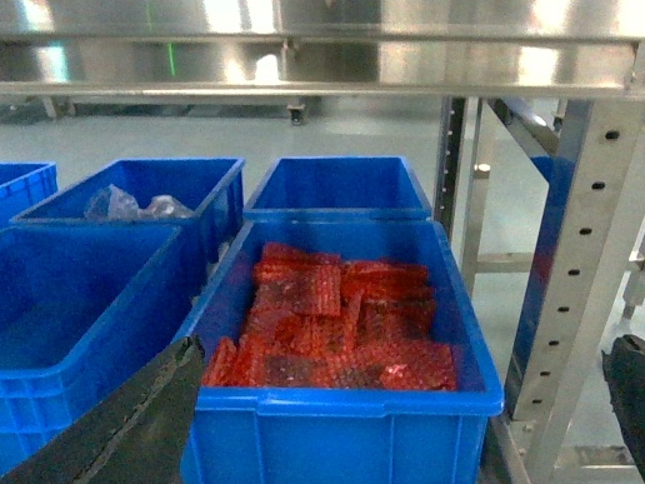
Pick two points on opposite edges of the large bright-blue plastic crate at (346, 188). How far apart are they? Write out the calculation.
True size ≈ 34.5 cm
Edges: (256, 188), (421, 188)
Size in pixels = 421 - 256 = 165 px
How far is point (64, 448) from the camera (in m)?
0.068
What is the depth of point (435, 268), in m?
0.828
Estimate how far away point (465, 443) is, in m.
0.504
